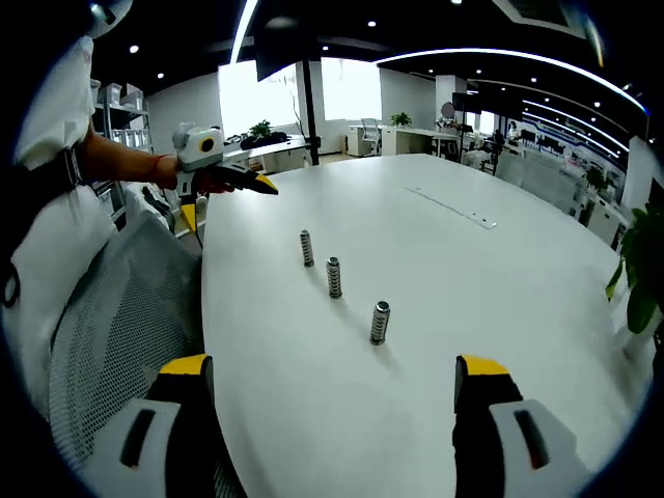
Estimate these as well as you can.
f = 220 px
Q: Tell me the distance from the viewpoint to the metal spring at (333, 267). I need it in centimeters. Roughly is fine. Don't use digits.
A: twenty-five centimetres
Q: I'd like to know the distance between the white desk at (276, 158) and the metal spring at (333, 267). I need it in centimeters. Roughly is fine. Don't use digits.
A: three hundred eight centimetres
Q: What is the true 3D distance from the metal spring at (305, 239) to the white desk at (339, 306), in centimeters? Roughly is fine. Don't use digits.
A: eleven centimetres
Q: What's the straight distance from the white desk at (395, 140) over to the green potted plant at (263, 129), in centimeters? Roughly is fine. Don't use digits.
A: two hundred twenty-nine centimetres
